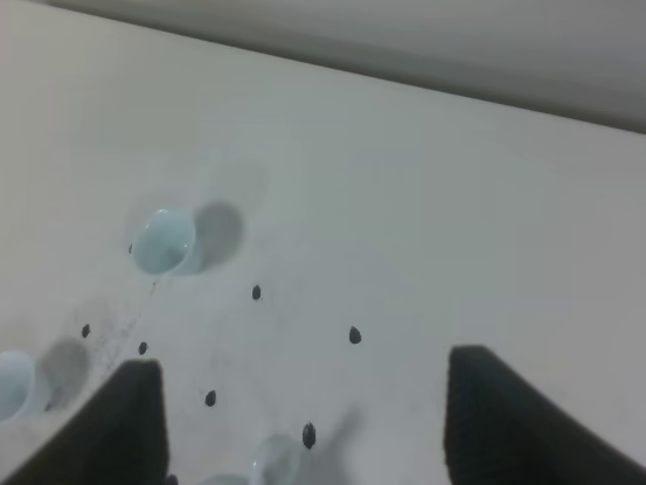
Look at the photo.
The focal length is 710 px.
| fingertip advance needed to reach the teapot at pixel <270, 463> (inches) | 10.7 |
